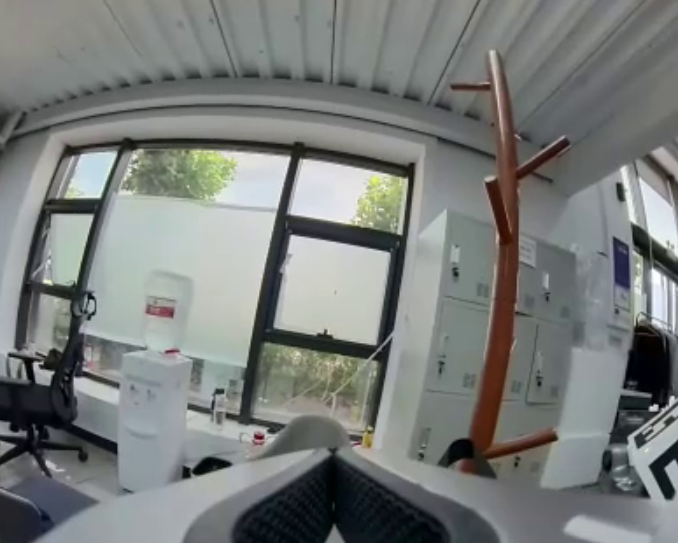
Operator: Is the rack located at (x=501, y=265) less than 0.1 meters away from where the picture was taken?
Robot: No
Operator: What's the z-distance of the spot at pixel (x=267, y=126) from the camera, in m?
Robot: 1.95 meters
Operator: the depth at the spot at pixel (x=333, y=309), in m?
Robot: 1.88 meters
